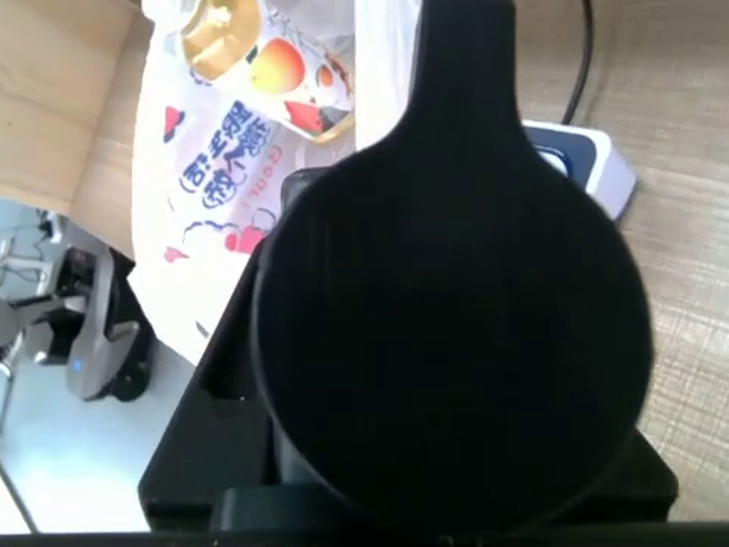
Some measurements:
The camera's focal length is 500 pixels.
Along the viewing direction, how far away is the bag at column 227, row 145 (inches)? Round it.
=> Approximately 19 inches.
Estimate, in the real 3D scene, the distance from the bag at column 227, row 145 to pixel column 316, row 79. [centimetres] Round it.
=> Approximately 14 centimetres.
